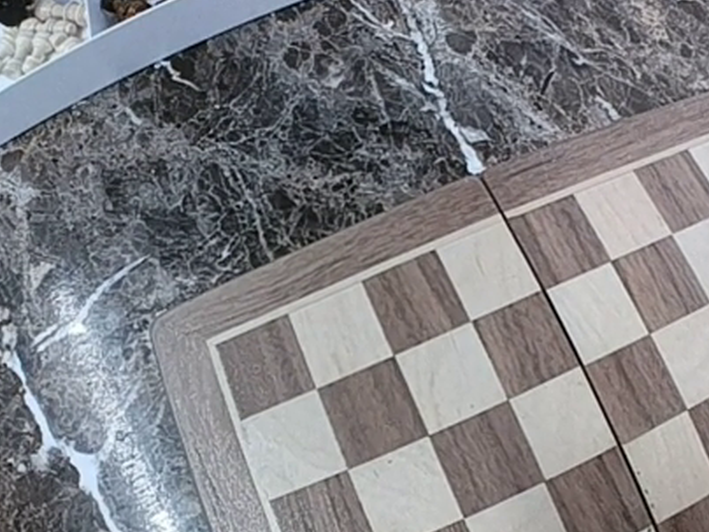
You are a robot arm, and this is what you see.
### The spot at pixel (60, 459) or the spot at pixel (544, 525): which one is farther away from the camera? Return JSON.
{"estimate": "spot at pixel (60, 459)"}

### Say the depth of the spot at pixel (295, 313). I need it in centimeters. Return JSON.
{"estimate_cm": 22.0}

### Tell me the distance from the viewpoint to the spot at pixel (71, 492). I need it in centimeters. Return JSON.
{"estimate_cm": 23.0}

### Range to the spot at pixel (574, 397) in centimeters? Return JSON.
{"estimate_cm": 19.3}

### What's the z-distance of the spot at pixel (13, 155) from the camera in centimeters? Return JSON.
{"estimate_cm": 31.0}

### Tell me the distance from the viewpoint to the spot at pixel (315, 71). I need it in centimeters. Return JSON.
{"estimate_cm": 29.6}

### Based on this photo, what's the distance between the spot at pixel (295, 313) and the spot at pixel (544, 525) in centimeters? Return JSON.
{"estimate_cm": 11.6}

